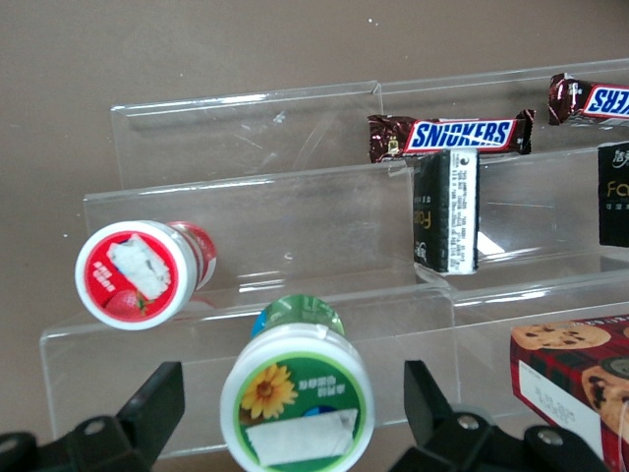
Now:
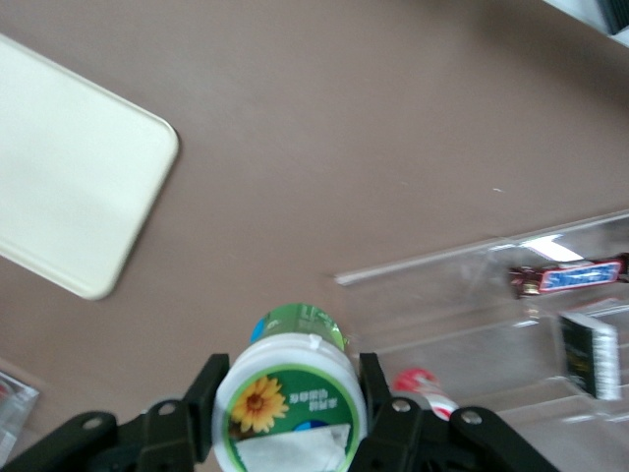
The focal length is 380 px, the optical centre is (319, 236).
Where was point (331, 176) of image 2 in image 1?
out of view
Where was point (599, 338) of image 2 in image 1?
[456, 168]
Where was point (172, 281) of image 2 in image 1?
out of view
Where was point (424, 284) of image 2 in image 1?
[249, 136]
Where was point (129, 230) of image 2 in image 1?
out of view
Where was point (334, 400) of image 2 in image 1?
moved
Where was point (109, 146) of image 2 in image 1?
out of view
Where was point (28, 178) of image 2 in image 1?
out of view
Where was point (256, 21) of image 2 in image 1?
out of view
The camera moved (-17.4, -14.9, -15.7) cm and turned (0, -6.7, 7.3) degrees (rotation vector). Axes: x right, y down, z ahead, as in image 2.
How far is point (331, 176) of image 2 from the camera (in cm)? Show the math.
Same point in image 1: out of view, so can't triangulate
Estimated depth ≈ 50.6 cm
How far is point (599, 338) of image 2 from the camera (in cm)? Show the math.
Same point in image 1: (456, 168)
Lens distortion: small
Corrected for the turn = (456, 168) rotated by (0, 6.7, -7.3) degrees = (498, 144)
Disparity in y = 144 − 338 = -194 px
Pixels from centre = 144 − 236 = -92 px
Depth = (focal length × move down − pixels from centre × move ahead) ÷ disparity = (380 × (-14.9) − (-92) × (-15.7)) ÷ (-194) = (-5662 − 1444.4) ÷ (-194) = -7106.4 ÷ (-194) = 36.6 cm
